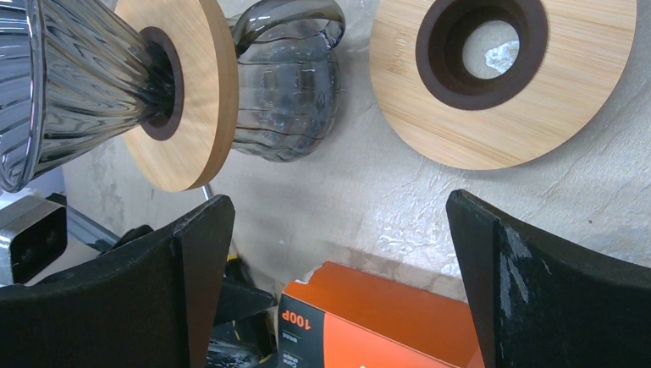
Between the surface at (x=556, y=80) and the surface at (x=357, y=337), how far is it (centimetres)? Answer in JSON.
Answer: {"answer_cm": 16.3}
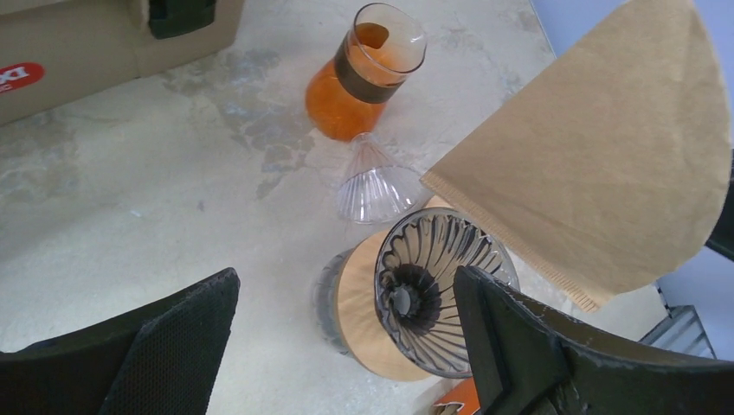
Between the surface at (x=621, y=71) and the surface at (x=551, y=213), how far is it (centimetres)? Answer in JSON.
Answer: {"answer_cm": 5.6}
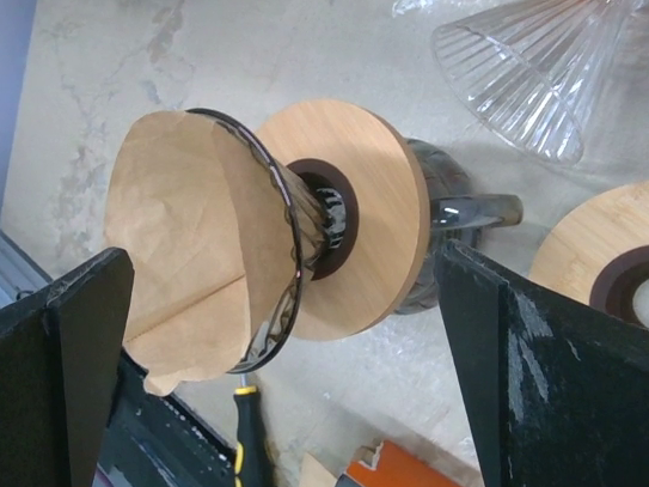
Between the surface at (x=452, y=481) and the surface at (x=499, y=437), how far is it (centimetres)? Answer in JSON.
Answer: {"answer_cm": 25.8}
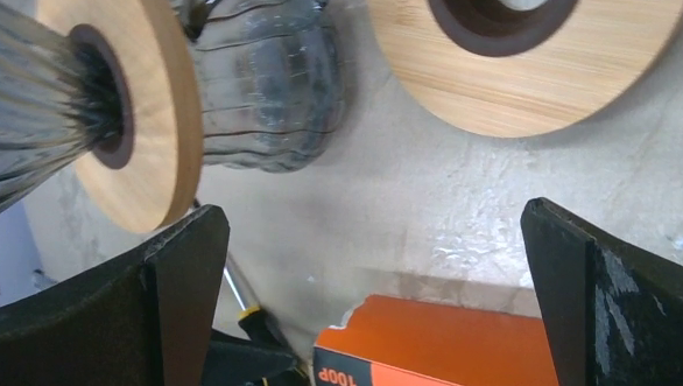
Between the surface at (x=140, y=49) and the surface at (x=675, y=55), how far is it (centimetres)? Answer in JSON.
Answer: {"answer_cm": 18.6}
